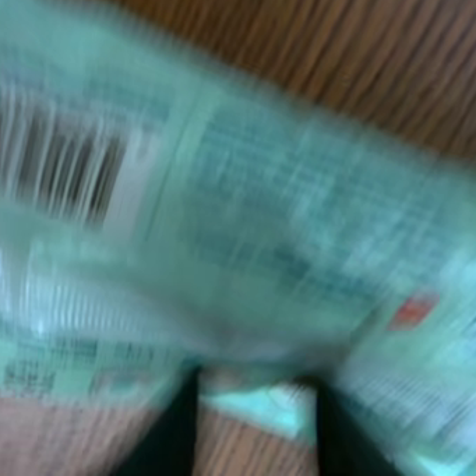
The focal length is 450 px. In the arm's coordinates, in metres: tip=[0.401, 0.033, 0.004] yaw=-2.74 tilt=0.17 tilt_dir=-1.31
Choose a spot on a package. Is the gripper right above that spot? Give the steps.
Package: pixel (203, 225)
Going straight down, the gripper lands at: (254, 351)
Error right in the picture ≈ -0.011 m
Error up in the picture ≈ 0.032 m
Picture right, in the arm's axes = (cos(yaw), sin(yaw)) = (cos(-2.74), sin(-2.74)) = (-0.920, -0.391)
Picture up, in the arm's axes = (-sin(yaw), cos(yaw)) = (0.391, -0.920)
Move = error right * picture right + error up * picture up = -0.011 * (-0.920, -0.391) + 0.032 * (0.391, -0.920) = (0.023, -0.025) m
Target = tip + move = (0.401, 0.033) + (0.023, -0.025) = (0.424, 0.008) m
Length of the move = sqrt(0.023^2 + (-0.025)^2) = 0.034 m
Lined up (within 0.02 m)? 0.034 >= 0.02, so no
